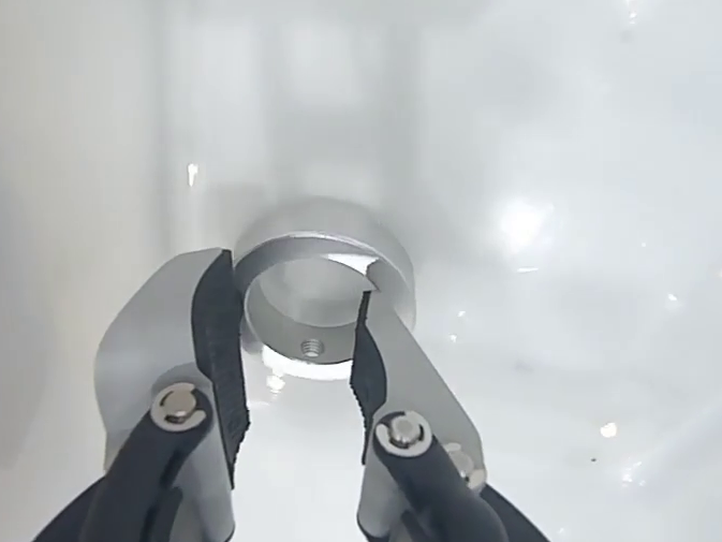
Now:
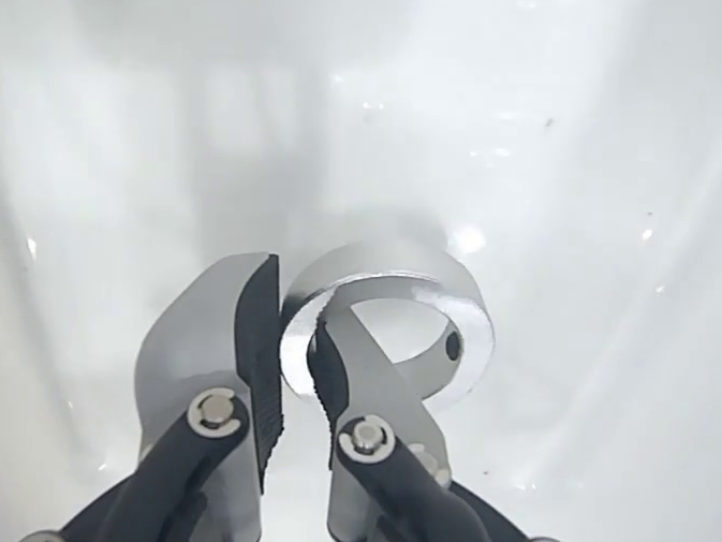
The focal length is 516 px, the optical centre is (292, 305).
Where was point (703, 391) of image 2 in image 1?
out of view
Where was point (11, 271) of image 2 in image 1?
[152, 166]
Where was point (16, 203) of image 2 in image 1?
[181, 84]
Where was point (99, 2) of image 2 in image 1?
out of view
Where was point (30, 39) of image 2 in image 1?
out of view
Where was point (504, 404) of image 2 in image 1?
[648, 393]
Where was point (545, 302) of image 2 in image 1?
out of view
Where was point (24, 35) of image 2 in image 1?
out of view
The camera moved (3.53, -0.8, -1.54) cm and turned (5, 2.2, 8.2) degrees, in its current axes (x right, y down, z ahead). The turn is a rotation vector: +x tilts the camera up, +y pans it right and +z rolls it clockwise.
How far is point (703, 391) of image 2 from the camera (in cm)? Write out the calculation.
Match in image 1: out of view, so can't triangulate
Estimated depth ≈ 16.9 cm
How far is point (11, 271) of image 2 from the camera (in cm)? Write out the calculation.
Match in image 1: (152, 166)
Lens distortion: small
With the camera's turn undone = (152, 166) rotated by (-5, -2.2, -8.2) degrees = (118, 234)
Disparity in x = 118 - 11 = 107 px
Pixels from centre = 118 - 292 = -174 px
Depth = (focal length * move right - pixels from centre * move ahead) / disparity = (516 * 3.53 - (-174) * (-1.54)) / 107 = (1821.48 - 267.96) / 107 = 1553.52 / 107 = 14.5 cm
